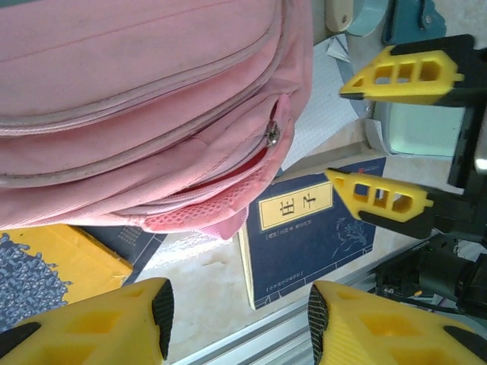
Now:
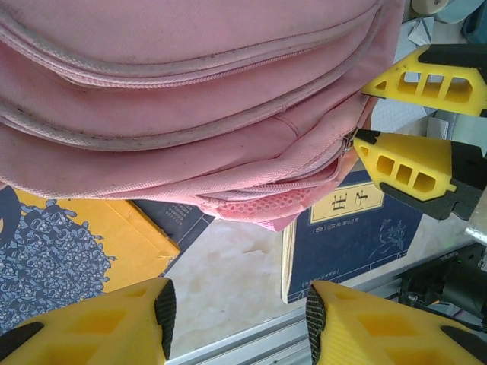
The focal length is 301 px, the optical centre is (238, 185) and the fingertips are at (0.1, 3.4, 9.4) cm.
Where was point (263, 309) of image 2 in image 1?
[233, 318]
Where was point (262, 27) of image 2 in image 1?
[154, 70]
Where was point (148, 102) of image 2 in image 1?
[63, 142]
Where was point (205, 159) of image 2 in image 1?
[121, 180]
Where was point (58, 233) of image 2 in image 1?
[14, 265]
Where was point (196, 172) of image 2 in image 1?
[112, 191]
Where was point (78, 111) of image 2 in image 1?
[2, 158]
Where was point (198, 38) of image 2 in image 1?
[93, 86]
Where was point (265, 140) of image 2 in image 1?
[180, 156]
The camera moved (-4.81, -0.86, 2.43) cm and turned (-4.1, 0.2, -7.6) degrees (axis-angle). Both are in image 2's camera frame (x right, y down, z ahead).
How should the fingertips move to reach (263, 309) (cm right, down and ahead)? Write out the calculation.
Same point in image 1: (233, 318)
Lens distortion: small
Without the rotation = (233, 318) rotated by (4.1, -0.2, 7.6) degrees = (216, 291)
Shift in x = 216 - 263 = -47 px
Pixels from centre = 216 - 238 = -22 px
Depth = (focal length * move right - pixels from centre * move ahead) / shift = (301 * (-4.81) - (-22) * 2.43) / (-47) = (-1447.81 - (-53.46)) / (-47) = -1394.35 / (-47) = 29.7 cm
Right of the camera ~ 2.5 cm
Down from the camera ~ 12.5 cm
Offset = (right, down, depth) - fingertips = (2.5, 12.5, 29.7) - (0.1, 3.4, 9.4) = (2.4, 9.1, 20.3) cm
Between the fingers? no
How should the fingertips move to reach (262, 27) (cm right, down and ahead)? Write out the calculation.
Same point in image 1: (154, 70)
Lens distortion: small
Without the rotation = (154, 70) rotated by (4.1, -0.2, 7.6) degrees = (168, 34)
Shift in x = 168 - 262 = -94 px
Pixels from centre = 168 - 238 = -70 px
Depth = (focal length * move right - pixels from centre * move ahead) / shift = (301 * (-4.81) - (-70) * 2.43) / (-94) = (-1447.81 - (-170.1)) / (-94) = -1277.71 / (-94) = 13.6 cm
Right of the camera = (x - centre x) * depth / focal length = (262 - 238) * 13.6 / 301 = 1.1 cm
Down from the camera = (y - centre y) * depth / focal length = (27 - 185) * 13.6 / 301 = -7.1 cm
Offset = (right, down, depth) - fingertips = (1.1, -7.1, 13.6) - (0.1, 3.4, 9.4) = (1.0, -10.5, 4.2) cm
Between the fingers? no
